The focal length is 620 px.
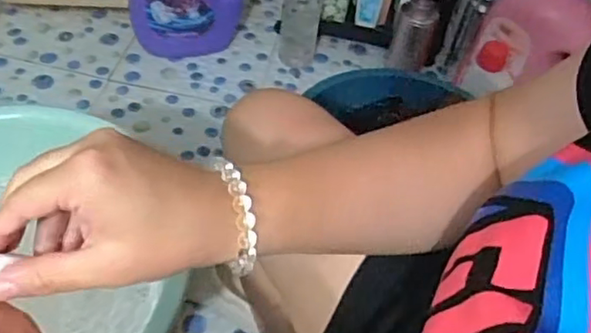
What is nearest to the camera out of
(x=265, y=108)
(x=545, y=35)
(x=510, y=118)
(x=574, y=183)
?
(x=574, y=183)

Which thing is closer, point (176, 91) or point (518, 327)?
point (518, 327)

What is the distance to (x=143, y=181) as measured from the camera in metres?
0.278

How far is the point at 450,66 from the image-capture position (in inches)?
50.46

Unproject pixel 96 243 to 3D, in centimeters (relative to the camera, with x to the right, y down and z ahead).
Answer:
(-9.0, 3.4, 28.2)

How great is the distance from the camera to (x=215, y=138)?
1139 mm

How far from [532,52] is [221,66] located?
60.4 centimetres

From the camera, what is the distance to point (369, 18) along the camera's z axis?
1.300 m

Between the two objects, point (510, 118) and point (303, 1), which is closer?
point (510, 118)

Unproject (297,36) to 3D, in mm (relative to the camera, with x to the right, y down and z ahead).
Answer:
(4, -267, 1249)

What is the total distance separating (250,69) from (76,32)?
379 mm

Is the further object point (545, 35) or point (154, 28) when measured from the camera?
point (154, 28)

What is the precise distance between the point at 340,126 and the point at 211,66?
0.758 m

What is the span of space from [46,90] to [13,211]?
976mm

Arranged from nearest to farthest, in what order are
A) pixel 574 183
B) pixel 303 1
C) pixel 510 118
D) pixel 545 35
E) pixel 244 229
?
pixel 574 183
pixel 244 229
pixel 510 118
pixel 545 35
pixel 303 1

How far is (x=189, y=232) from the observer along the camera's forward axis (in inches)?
11.35

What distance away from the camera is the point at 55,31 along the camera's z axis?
1279 mm

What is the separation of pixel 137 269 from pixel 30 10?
46.70 inches

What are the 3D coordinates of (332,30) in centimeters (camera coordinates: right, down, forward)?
(8.1, -30.2, 134.8)

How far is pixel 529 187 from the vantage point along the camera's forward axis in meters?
0.264

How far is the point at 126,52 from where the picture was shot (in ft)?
4.192

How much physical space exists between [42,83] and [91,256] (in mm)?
1014

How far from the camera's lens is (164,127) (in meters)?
1.164
